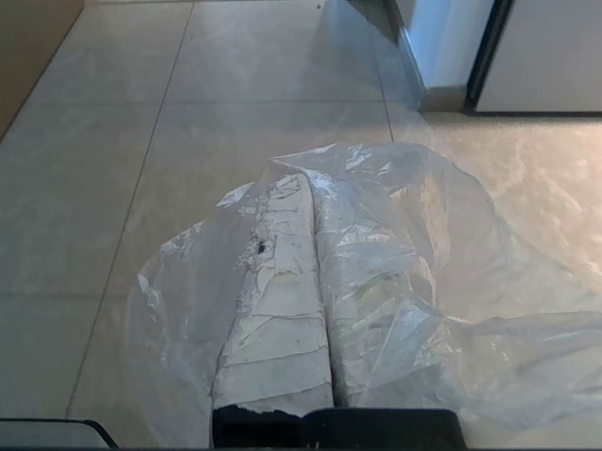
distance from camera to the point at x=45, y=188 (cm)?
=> Somewhere near 103.8 centimetres.
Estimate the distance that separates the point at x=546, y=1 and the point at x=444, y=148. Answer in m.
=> About 0.365 metres.
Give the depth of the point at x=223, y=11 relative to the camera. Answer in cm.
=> The camera is 157.6 centimetres from the point at x=223, y=11.
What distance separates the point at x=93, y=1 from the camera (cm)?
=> That's 163.9 centimetres.
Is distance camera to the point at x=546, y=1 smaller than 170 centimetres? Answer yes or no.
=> yes
